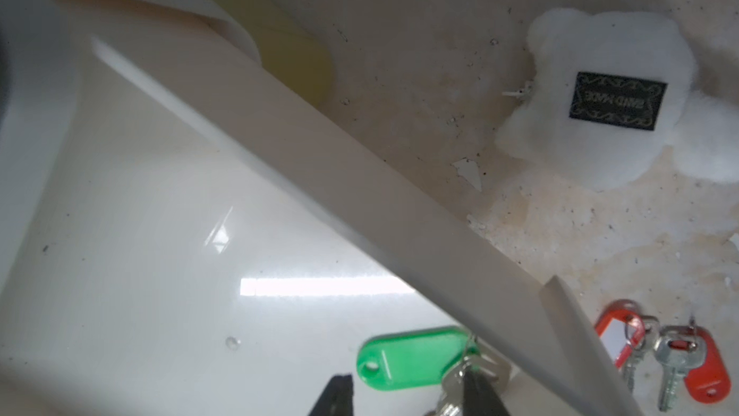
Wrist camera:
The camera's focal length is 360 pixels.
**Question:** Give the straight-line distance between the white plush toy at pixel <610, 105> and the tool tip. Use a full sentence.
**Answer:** Measured from the fingertips, the white plush toy at pixel <610, 105> is 12 cm away.

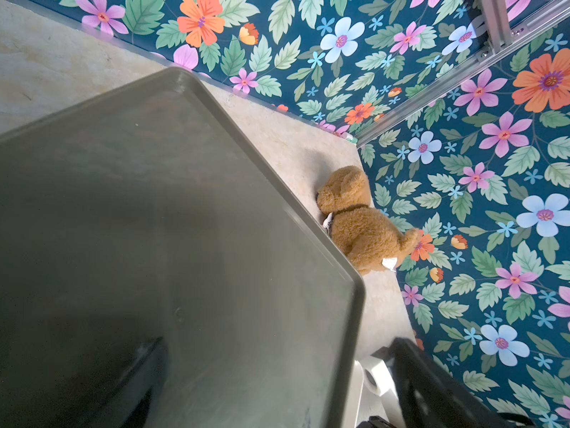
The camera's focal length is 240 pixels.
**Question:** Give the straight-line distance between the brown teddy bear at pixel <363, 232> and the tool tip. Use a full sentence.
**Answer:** Measured from the fingertips, the brown teddy bear at pixel <363, 232> is 41 cm away.

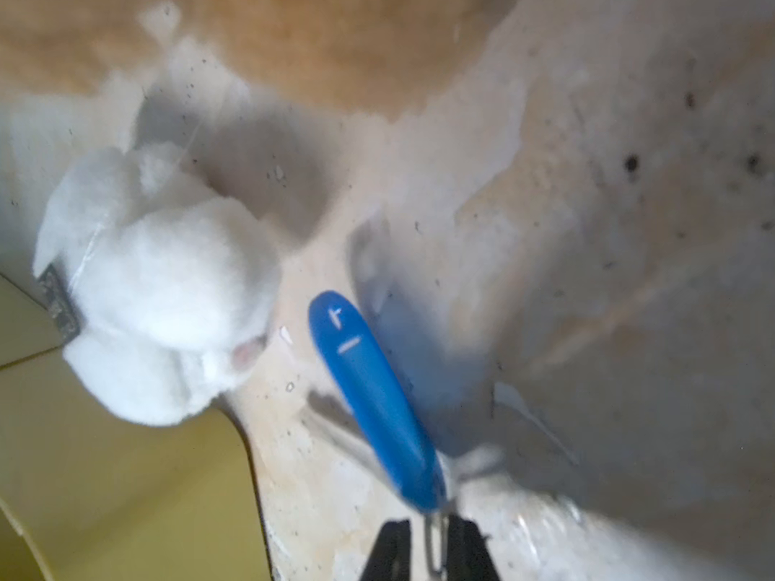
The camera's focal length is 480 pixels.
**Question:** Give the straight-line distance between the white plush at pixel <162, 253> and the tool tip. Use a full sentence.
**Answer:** Measured from the fingertips, the white plush at pixel <162, 253> is 7 cm away.

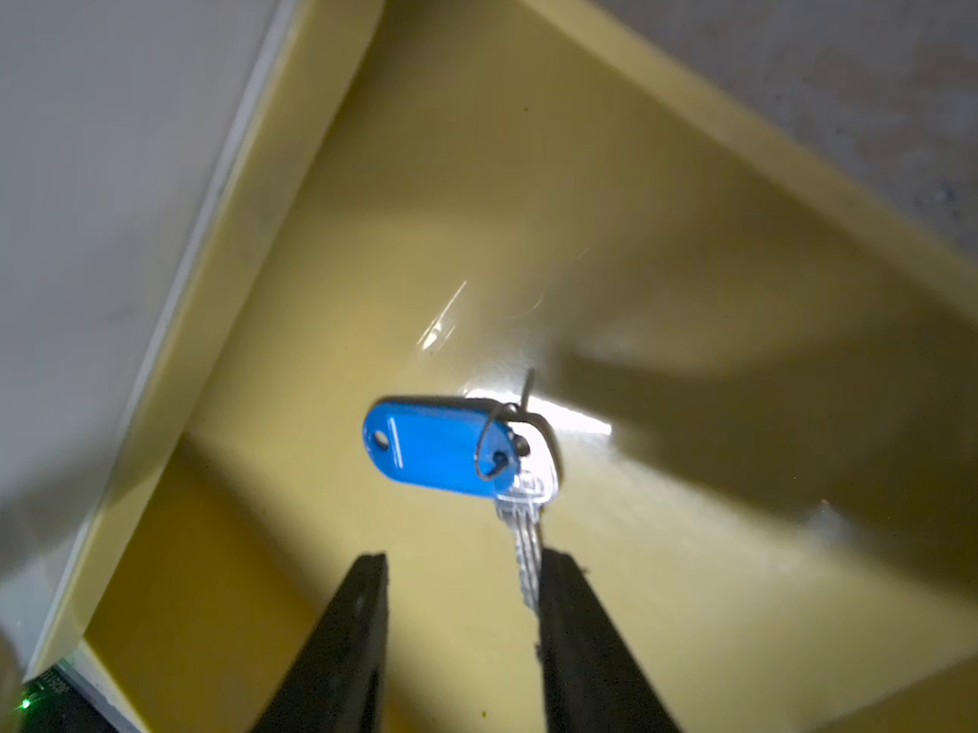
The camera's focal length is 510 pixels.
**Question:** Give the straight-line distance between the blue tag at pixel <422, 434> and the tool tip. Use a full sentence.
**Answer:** Measured from the fingertips, the blue tag at pixel <422, 434> is 5 cm away.

